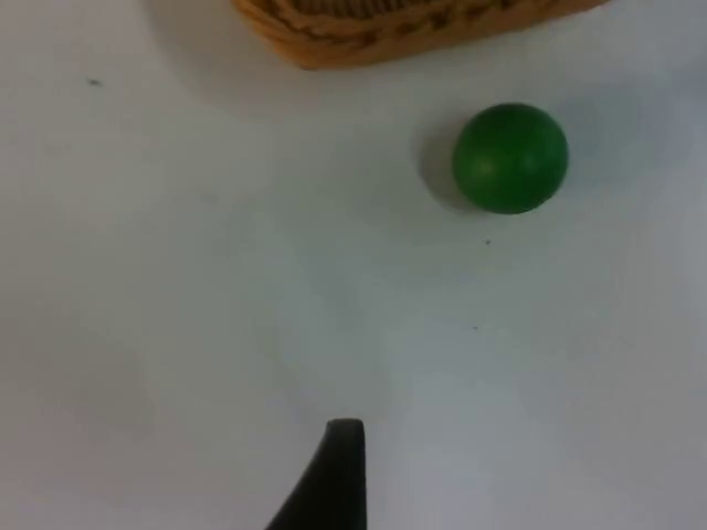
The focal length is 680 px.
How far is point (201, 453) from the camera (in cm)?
24.4
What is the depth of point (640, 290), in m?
0.290
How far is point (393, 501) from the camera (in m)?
0.254
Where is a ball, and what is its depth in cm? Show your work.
Location: (510, 157)
Edge pixels: (452, 158), (568, 158)
Apparent span = 568 − 452 = 116 px
Actual span ≈ 4.3 cm
Depth = focal length × actual span ÷ apparent span = 680 × 4.3 ÷ 116 = 25.2 cm
